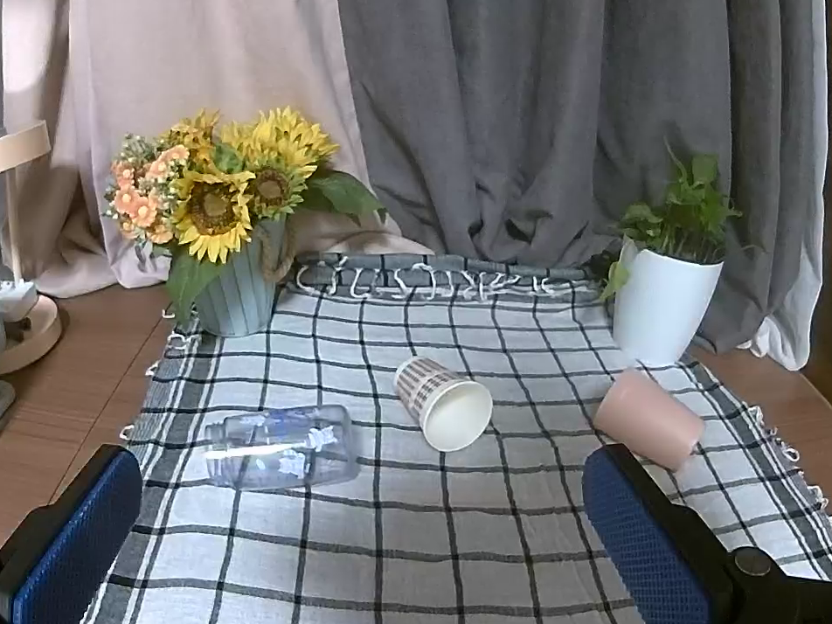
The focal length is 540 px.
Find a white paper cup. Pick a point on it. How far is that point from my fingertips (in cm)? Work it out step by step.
Where the fingertips would meet: at (359, 435), depth ~ 13.1 cm
White paper cup: at (453, 406), depth ~ 48.7 cm
Forward = object depth - fingertip depth = 48.7 - 13.1 = 35.6 cm
Right of the fingertips ~ 8.6 cm
Down from the fingertips ~ 6.8 cm
Straight-line distance = sqrt(forward**2 + right**2 + down**2) = sqrt(35.6**2 + 8.6**2 + 6.8**2) = 37.2 cm
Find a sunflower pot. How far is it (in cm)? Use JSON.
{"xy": [234, 304], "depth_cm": 64.0}
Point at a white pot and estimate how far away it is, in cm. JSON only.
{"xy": [662, 304], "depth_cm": 58.2}
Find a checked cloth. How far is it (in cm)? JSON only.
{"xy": [428, 615], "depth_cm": 33.3}
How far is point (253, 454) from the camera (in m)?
0.409
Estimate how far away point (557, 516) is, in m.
0.414
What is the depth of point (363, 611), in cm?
33.7
